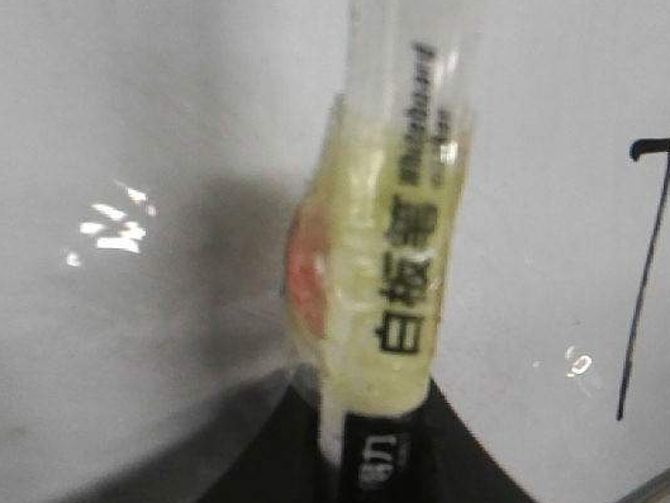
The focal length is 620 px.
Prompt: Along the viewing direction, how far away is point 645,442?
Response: 223 millimeters

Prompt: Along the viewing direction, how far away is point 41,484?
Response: 115 millimeters

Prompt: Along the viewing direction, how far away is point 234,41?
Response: 115 millimeters

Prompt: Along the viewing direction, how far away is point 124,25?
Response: 106 millimeters

